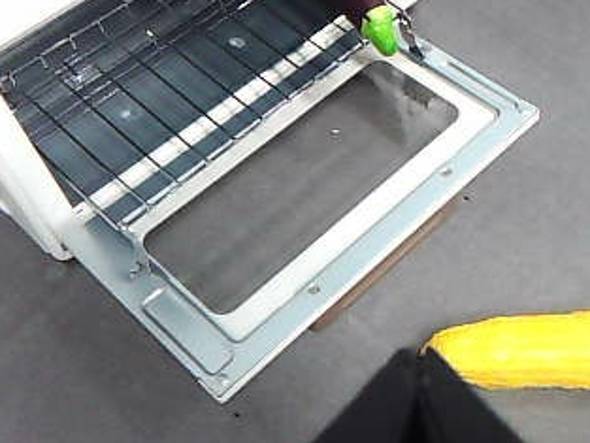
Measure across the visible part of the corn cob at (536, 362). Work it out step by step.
Physical size ≈ 4.3 cm
Opposite edges: (536, 315), (536, 389)
Size in the image = 389 − 315 = 74 px
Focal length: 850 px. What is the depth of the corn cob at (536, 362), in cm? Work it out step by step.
Depth = focal length × physical size ÷ size in the image = 850 × 4.3 ÷ 74 = 49.4 cm
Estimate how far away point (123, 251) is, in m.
0.537
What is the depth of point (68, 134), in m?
0.605
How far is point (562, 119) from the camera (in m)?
0.649
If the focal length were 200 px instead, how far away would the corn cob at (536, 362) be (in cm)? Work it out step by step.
Depth = focal length × physical size ÷ size in the image = 200 × 4.3 ÷ 74 = 11.6 cm
